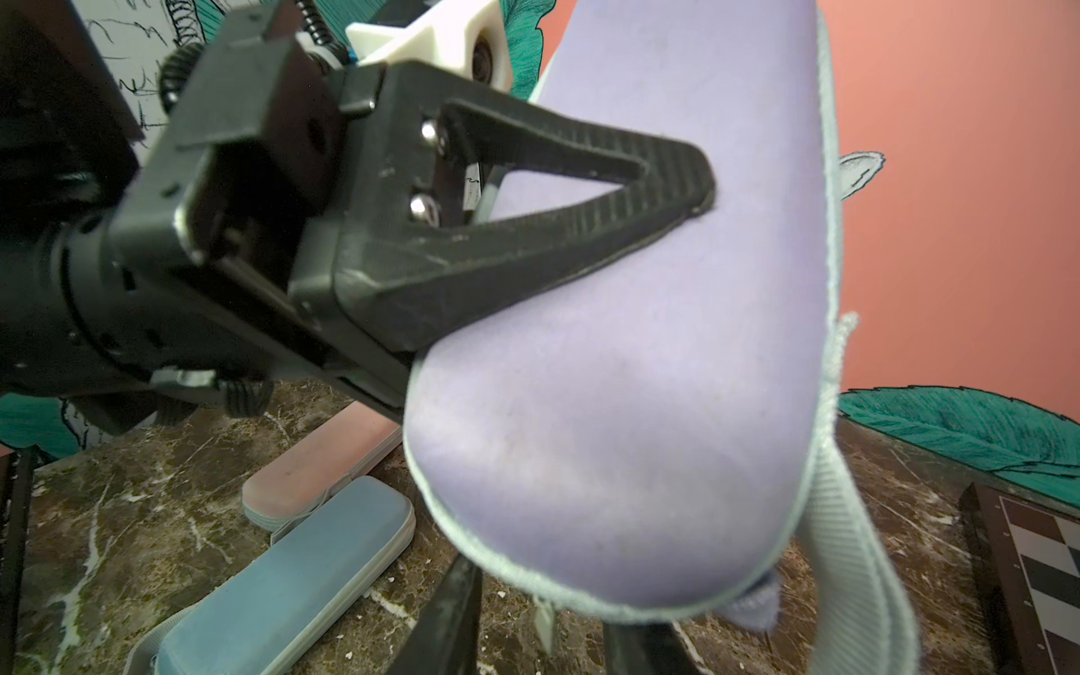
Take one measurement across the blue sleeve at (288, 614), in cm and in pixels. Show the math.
True span ≈ 7.4 cm
Edges: (249, 565), (312, 644)
Span in pixels = √((312 - 249)² + (644 - 565)²) = 101 px
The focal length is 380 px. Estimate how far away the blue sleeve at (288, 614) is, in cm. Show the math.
Distance from the camera = focal length × true span / span in pixels = 380 × 7.4 / 101 = 27.8 cm
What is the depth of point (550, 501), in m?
0.063
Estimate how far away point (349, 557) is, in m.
0.290
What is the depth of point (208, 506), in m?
0.374
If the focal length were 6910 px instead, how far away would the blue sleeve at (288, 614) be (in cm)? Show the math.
Distance from the camera = focal length × true span / span in pixels = 6910 × 7.4 / 101 = 506.3 cm
